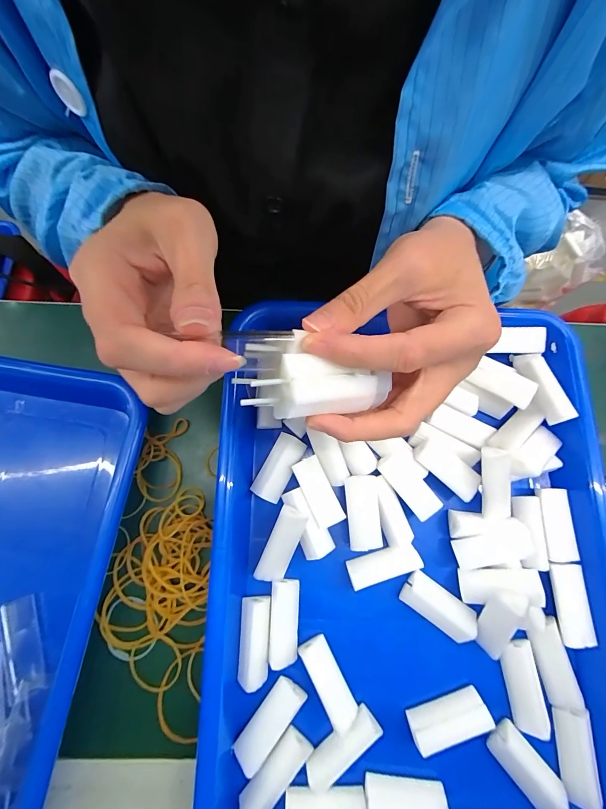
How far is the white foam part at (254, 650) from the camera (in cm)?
20.7
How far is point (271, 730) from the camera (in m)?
0.195
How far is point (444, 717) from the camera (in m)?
0.192
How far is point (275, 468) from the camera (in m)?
0.226
